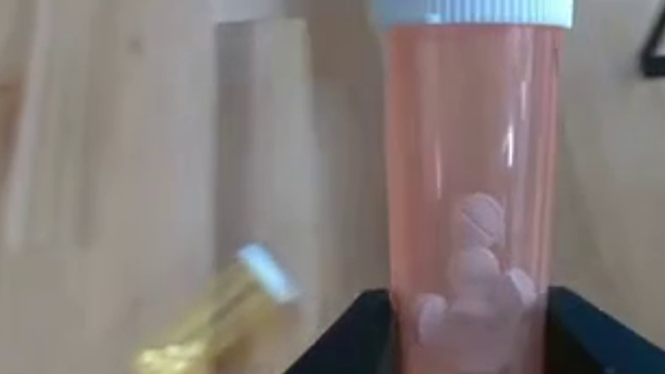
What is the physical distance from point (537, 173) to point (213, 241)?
222mm

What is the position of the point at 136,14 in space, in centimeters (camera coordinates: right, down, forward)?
(-9.5, -8.5, 36.1)

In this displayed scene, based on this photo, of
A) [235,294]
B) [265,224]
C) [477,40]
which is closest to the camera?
[477,40]

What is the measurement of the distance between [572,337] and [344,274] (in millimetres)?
209

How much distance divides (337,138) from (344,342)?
0.783ft

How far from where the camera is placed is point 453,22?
90 millimetres

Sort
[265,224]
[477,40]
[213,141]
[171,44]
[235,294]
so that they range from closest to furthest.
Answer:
[477,40] < [235,294] < [265,224] < [213,141] < [171,44]

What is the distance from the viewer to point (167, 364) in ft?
0.90

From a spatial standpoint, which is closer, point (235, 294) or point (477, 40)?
point (477, 40)

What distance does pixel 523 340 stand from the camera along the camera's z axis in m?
0.10

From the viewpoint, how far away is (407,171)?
9.8cm

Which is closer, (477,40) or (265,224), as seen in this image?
(477,40)

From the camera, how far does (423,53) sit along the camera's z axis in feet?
0.31

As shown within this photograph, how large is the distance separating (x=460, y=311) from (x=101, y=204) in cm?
24.7

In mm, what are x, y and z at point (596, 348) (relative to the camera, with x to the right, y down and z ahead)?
(31, 19, 80)

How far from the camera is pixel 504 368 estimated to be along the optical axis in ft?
0.31

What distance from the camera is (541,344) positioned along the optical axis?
94 millimetres

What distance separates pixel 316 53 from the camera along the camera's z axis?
1.128 feet

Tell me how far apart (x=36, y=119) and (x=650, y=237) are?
278 millimetres

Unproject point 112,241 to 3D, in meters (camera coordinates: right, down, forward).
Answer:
(-0.090, 0.023, 0.304)

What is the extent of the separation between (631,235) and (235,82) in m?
0.19

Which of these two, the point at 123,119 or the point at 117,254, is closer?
the point at 117,254

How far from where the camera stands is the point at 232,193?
1.023 feet
